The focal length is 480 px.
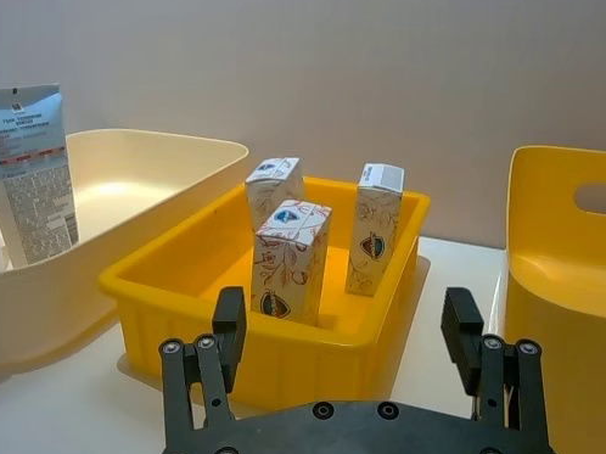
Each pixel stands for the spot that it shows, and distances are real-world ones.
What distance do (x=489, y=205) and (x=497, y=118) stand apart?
9.1cm

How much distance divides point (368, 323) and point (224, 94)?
1.268 ft

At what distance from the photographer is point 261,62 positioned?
528 millimetres

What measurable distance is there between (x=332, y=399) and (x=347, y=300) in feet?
0.464

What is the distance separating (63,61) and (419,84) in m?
0.474

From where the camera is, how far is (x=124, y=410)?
301mm

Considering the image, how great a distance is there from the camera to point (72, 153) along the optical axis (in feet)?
1.994

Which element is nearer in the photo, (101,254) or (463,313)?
(463,313)

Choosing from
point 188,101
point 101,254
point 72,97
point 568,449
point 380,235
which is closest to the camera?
point 568,449

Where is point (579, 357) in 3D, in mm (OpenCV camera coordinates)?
(117, 55, 200)

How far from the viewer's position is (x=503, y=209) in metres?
0.489

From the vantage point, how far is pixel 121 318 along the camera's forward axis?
31.1 centimetres

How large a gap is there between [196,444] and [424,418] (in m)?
0.055

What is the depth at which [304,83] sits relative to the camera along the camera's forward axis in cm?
51.8

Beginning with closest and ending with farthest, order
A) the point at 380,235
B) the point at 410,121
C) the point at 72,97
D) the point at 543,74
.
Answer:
1. the point at 380,235
2. the point at 543,74
3. the point at 410,121
4. the point at 72,97

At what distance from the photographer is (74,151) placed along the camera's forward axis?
0.610m

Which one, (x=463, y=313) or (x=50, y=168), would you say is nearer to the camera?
(x=463, y=313)

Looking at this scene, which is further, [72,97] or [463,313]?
[72,97]

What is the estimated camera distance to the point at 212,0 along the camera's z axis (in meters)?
0.519

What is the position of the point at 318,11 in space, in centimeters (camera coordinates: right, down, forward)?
(1.6, -22.1, 48.0)

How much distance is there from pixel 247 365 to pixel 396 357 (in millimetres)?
121

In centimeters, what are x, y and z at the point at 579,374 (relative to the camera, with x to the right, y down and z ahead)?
(11.9, 6.3, 20.4)

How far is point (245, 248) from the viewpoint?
18.97 inches
